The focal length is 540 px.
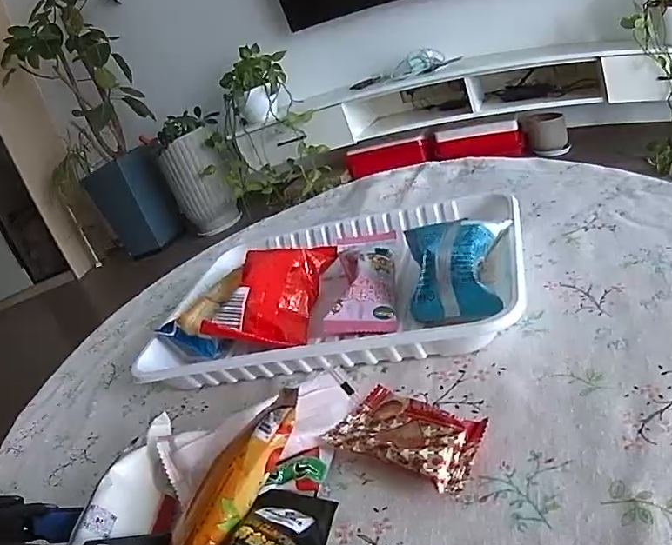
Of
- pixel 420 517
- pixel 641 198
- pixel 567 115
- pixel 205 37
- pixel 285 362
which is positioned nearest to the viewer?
pixel 420 517

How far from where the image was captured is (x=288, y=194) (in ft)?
7.445

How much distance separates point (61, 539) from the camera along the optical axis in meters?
0.224

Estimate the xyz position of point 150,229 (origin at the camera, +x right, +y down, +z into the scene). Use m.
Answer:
(-0.930, -0.253, 2.592)

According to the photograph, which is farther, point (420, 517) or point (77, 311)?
point (77, 311)

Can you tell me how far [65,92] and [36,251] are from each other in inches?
40.93

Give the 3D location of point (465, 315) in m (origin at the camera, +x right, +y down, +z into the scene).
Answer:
(0.077, 0.025, 0.314)

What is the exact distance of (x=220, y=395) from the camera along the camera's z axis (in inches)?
14.11

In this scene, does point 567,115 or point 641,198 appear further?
point 567,115

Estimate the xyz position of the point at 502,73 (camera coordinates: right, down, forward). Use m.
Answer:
(0.633, -0.844, 1.997)

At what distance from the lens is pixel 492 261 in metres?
0.338

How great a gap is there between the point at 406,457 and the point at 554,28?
2208 mm

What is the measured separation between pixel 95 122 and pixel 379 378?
2639mm

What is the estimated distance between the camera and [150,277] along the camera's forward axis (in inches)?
94.53

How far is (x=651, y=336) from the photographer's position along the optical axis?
0.258m

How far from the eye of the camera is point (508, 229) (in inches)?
13.90

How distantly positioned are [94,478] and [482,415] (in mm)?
266

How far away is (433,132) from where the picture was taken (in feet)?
7.238

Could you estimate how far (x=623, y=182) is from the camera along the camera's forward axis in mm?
455

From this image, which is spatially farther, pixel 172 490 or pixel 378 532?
pixel 172 490

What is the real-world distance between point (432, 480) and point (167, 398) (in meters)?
0.241

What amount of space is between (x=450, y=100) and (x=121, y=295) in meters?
1.691

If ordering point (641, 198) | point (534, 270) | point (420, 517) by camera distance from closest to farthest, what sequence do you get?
point (420, 517)
point (534, 270)
point (641, 198)
